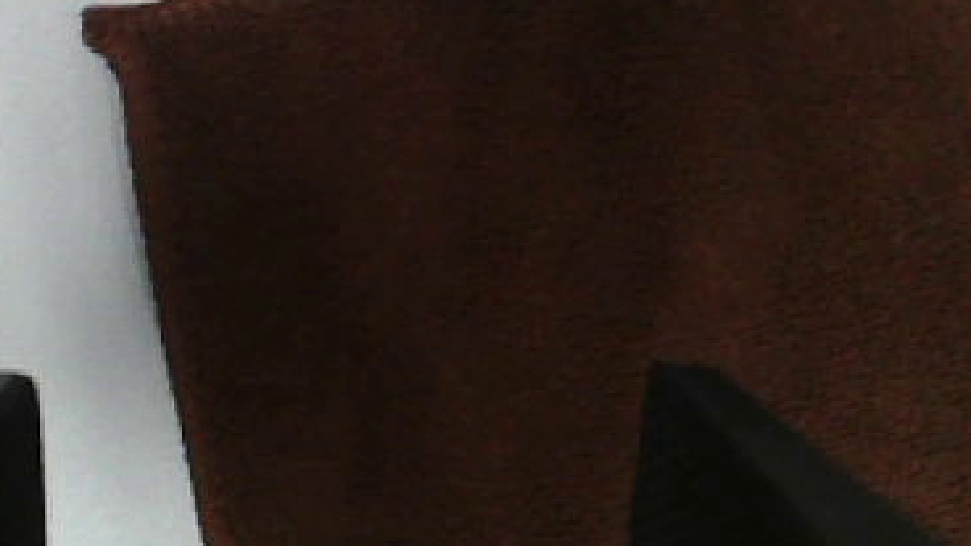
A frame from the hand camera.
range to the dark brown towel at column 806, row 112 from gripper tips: 9.1 cm
